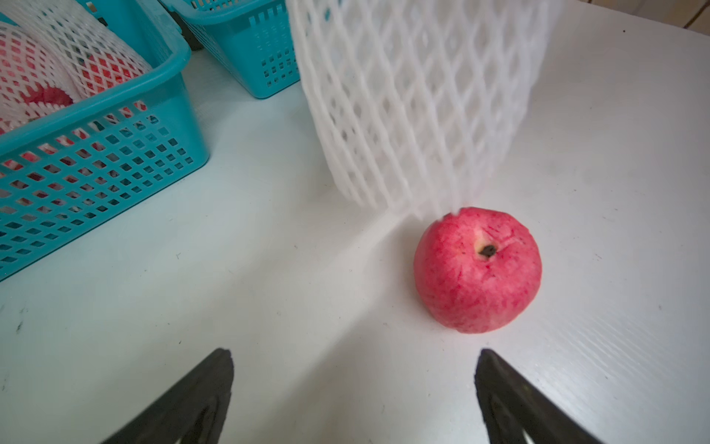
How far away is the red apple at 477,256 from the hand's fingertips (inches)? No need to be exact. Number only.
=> 4
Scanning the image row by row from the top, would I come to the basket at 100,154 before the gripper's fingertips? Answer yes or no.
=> Yes
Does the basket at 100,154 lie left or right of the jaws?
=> left
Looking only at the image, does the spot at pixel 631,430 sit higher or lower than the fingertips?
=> Lower
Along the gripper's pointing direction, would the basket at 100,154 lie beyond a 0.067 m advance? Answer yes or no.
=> Yes
